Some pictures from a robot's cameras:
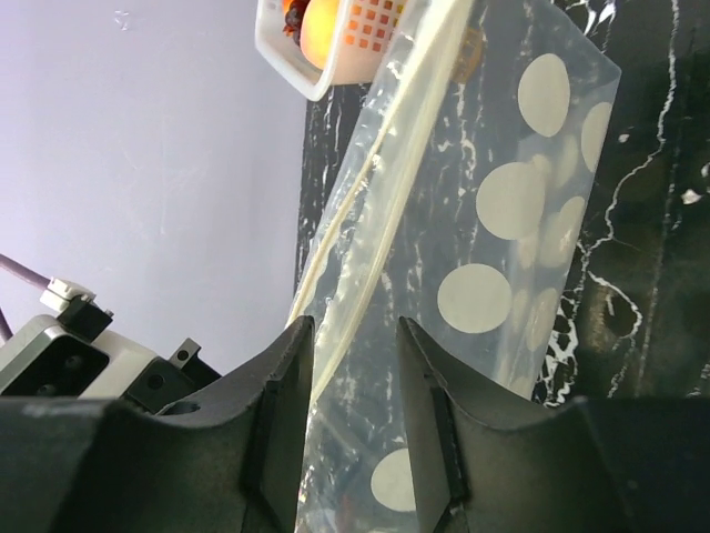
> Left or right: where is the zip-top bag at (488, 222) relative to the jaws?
Easy: right.
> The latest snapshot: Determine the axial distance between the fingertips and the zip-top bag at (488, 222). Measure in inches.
That'd be 2.0in.
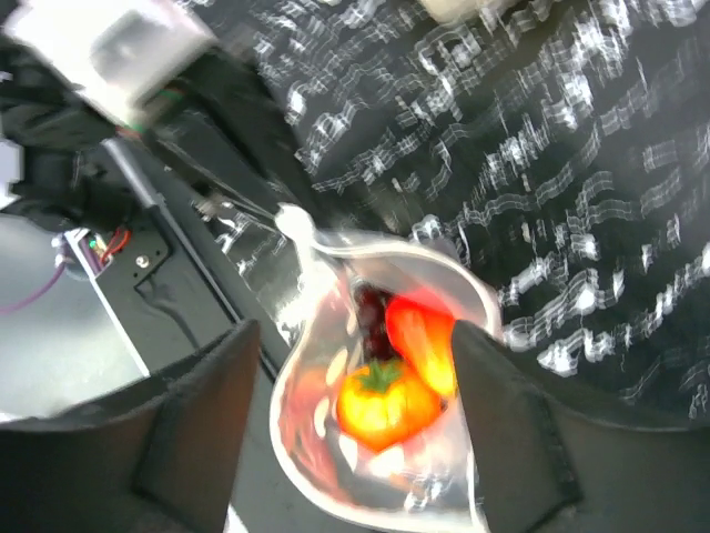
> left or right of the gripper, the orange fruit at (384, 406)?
Right, as far as I can tell.
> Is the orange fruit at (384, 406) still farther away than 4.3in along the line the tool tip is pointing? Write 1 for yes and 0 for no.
0
